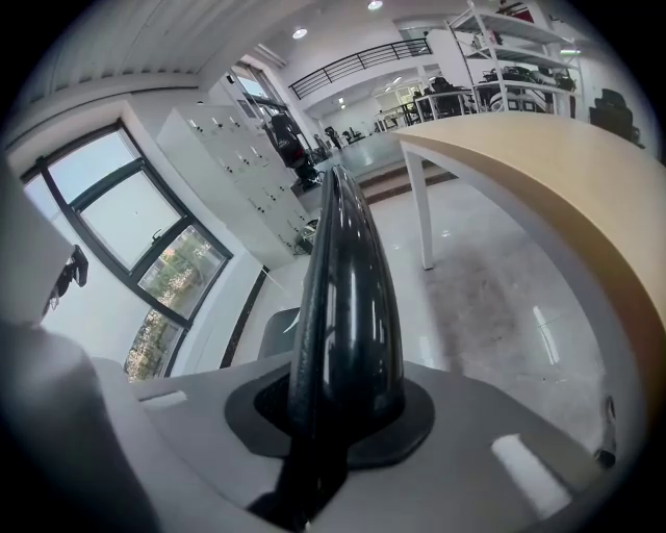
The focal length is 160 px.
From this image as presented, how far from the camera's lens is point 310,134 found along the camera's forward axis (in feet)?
15.942

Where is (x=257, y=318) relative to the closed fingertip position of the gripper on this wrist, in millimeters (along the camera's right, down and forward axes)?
(-711, 377, 1277)

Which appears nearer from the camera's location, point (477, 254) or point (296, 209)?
point (477, 254)

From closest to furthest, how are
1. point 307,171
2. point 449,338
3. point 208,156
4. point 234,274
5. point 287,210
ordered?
point 449,338 → point 208,156 → point 234,274 → point 287,210 → point 307,171

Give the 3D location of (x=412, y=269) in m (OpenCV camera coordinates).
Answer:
(0.513, -0.023, 0.959)

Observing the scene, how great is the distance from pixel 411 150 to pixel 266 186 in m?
1.531

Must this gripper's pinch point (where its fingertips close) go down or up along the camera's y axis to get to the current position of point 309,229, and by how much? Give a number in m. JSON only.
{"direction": "up", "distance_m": 0.453}

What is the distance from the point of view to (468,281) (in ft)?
2.366

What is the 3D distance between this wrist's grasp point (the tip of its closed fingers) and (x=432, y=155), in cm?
41.8

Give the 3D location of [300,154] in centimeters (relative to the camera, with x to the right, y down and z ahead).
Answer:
(-51.0, -182.2, 207.4)

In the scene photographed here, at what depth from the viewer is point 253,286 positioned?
1611 millimetres

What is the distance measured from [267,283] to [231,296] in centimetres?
42.3

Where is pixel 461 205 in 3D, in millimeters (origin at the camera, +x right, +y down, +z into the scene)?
(1107, -581, 1082)

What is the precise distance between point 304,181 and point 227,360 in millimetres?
2754

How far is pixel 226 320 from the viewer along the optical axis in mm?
1244

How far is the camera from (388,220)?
141.2 centimetres

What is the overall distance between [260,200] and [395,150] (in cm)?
228.3

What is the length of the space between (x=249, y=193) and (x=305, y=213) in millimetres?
960

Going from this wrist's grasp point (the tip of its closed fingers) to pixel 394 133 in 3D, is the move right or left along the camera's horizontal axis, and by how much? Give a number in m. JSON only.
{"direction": "right", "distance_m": 0.236}

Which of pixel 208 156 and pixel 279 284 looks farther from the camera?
pixel 279 284

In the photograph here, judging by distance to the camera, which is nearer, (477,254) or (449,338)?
(449,338)

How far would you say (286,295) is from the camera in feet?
4.578

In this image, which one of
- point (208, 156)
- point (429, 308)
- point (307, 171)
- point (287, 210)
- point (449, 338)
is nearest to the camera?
point (449, 338)

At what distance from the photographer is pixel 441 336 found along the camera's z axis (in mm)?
640

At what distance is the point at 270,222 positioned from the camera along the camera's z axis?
143.6 cm

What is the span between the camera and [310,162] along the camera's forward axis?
237.3cm

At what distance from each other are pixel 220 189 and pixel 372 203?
5.219 feet
